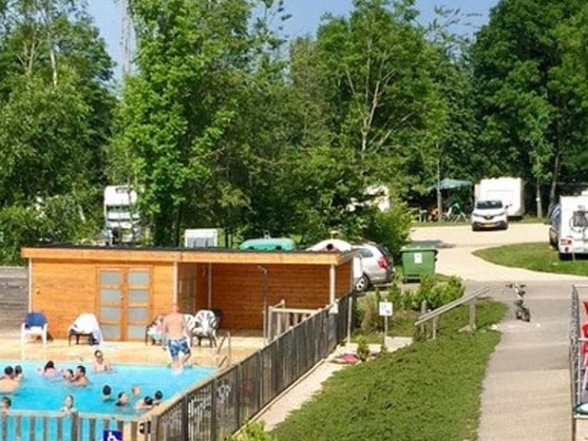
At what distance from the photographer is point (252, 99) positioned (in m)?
38.9

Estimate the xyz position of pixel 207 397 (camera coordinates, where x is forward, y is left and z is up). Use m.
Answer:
(15.95, 1.05, -2.17)

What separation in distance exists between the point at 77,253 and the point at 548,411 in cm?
1352

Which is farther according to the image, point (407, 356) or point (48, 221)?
point (48, 221)

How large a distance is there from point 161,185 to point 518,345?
1480cm

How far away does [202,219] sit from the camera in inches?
1525

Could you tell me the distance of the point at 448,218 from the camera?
68.8 metres

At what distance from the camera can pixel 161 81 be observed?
34562 millimetres

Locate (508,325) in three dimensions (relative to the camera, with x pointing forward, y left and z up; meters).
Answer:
(26.41, -4.44, -2.17)

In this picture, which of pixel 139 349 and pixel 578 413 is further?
pixel 139 349

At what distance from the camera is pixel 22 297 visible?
28025mm

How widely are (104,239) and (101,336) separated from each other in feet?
53.2

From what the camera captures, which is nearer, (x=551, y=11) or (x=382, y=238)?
(x=382, y=238)

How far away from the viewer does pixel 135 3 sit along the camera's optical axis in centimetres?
3471

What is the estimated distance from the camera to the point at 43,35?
3898cm

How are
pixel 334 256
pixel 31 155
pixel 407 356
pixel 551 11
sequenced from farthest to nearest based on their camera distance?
pixel 551 11 → pixel 31 155 → pixel 334 256 → pixel 407 356

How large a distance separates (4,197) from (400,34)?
49.9 feet

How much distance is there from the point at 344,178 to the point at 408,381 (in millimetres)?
20476

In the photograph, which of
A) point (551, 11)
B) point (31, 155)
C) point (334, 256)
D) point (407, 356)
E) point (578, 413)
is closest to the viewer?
point (578, 413)

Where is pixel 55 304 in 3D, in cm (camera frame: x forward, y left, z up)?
(2748, 500, -176)

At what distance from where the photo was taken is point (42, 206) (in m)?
36.2

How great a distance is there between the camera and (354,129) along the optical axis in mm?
44080

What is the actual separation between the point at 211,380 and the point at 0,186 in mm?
21244
